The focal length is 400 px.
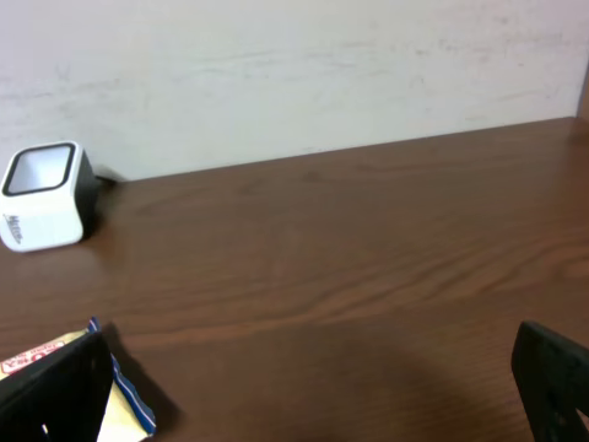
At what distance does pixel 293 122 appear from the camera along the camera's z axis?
58.7 centimetres

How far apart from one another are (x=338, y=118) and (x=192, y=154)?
8.80 inches

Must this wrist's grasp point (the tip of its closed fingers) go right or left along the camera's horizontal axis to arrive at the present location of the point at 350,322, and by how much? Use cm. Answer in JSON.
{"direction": "right", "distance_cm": 4.2}

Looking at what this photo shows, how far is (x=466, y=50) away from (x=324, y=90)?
0.702 ft

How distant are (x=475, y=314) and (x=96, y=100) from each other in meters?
0.528

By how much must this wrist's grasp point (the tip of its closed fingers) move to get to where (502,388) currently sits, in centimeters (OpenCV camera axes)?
(13.2, 7.4, 15.7)

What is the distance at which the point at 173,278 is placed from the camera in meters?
0.391

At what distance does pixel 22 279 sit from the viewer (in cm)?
41.9

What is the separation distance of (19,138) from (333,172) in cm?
43.7

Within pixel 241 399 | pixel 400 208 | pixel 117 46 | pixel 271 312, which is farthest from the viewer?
pixel 117 46

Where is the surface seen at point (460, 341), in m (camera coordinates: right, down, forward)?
(0.121, 0.088, 0.287)

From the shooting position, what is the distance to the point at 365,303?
13.03 inches

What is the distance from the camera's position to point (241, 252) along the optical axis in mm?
414

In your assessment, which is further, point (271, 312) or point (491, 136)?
point (491, 136)

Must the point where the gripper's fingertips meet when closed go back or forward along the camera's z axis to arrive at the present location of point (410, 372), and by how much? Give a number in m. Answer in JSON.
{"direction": "forward", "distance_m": 0.176}

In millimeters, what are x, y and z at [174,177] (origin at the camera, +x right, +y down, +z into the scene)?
(-177, -65, 594)

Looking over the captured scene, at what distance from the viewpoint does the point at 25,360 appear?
11.04 inches

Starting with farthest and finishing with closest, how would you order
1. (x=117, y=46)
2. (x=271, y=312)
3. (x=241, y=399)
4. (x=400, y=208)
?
1. (x=117, y=46)
2. (x=400, y=208)
3. (x=271, y=312)
4. (x=241, y=399)

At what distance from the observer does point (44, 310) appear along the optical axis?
0.372 m

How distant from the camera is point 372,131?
23.97 inches

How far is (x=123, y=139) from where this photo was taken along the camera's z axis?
22.51 inches

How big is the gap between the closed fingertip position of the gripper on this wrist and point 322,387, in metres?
0.192

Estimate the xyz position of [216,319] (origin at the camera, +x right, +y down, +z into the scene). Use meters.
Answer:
(-0.065, 0.083, 0.336)

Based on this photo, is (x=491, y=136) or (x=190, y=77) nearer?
(x=190, y=77)

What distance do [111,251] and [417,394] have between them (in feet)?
1.147

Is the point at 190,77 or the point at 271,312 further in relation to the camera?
the point at 190,77

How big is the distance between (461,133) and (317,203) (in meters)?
0.296
